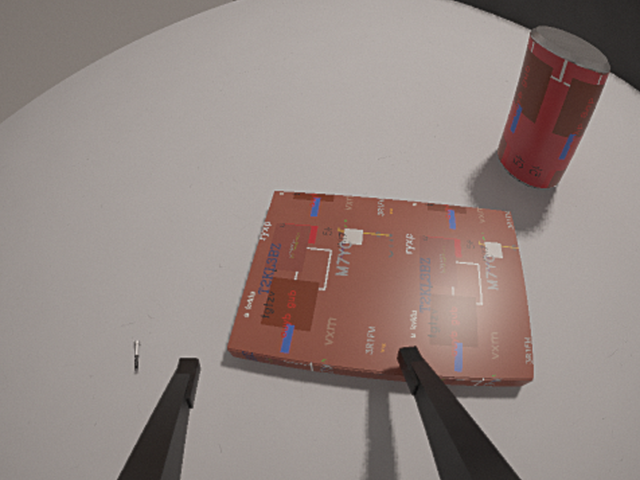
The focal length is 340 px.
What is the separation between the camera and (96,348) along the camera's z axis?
0.191 meters

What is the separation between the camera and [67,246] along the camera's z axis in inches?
9.68

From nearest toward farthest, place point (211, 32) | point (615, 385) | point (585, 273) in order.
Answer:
point (615, 385) < point (585, 273) < point (211, 32)

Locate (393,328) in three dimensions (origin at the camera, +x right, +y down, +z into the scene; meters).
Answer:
(0.040, 0.048, 0.180)

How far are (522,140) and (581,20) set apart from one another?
1.533 ft

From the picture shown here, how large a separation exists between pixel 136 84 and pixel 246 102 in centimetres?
21.9

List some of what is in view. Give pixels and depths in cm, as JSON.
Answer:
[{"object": "bolt", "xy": [136, 354], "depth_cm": 18.6}, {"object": "can", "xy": [551, 106], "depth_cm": 19.3}, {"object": "book", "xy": [386, 291], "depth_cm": 19.4}]

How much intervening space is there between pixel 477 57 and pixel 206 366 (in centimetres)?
49.0

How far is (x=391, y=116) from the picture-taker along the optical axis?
317 millimetres

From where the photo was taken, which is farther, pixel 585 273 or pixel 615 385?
pixel 585 273

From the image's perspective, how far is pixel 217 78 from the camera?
1.291 ft

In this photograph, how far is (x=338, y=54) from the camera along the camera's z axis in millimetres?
409

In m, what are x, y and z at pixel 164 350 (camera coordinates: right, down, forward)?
(-0.096, 0.070, 0.192)

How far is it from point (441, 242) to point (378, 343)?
0.258 ft

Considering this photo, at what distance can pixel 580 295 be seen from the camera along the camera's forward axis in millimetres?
196

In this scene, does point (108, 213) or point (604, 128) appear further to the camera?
point (604, 128)

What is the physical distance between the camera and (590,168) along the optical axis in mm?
268

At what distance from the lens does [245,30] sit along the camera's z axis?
1.643ft
